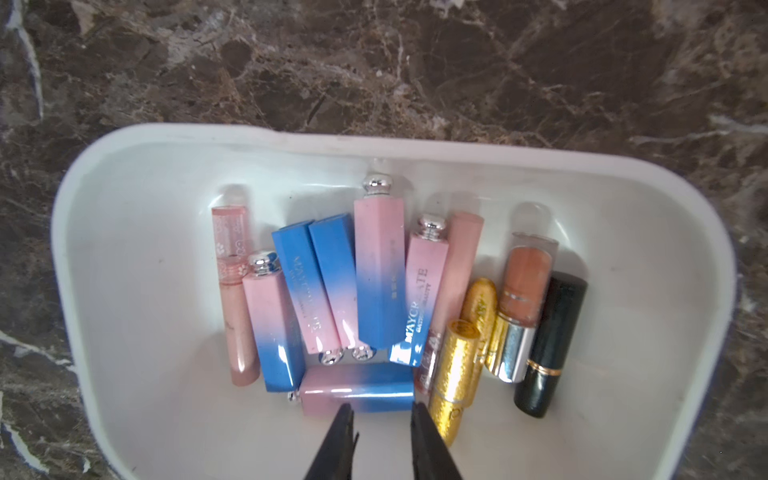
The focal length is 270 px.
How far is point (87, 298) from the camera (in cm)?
11.0
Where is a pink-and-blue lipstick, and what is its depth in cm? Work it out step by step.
Position in the image: (357, 390)
Endpoints: (298, 391), (413, 385)
Size in the image = √((413 - 298)² + (391 - 385)²) = 115 px
Real size ≈ 6.9 cm
Depth = focal length · real size / size in the image = 270 · 6.9 / 115 = 16.2 cm
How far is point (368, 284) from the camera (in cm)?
13.8
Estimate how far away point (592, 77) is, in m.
0.14
